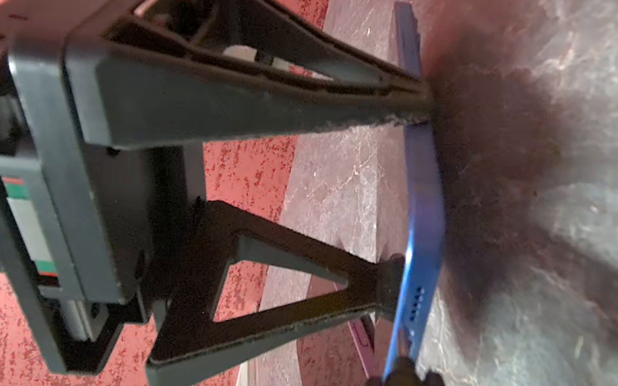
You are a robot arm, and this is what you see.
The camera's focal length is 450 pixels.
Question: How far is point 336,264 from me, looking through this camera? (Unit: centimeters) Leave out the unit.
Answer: 17.4

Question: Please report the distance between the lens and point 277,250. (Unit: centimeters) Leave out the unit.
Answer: 18.3

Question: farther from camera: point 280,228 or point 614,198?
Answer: point 280,228

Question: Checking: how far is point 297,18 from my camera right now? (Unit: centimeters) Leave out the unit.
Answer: 13.1

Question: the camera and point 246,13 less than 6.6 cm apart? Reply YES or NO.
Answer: NO.

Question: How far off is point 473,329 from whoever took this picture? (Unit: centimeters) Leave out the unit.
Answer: 13.6

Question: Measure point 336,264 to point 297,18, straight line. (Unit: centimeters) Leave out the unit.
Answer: 8.5

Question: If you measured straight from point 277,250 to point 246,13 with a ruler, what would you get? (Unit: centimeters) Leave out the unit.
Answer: 8.5

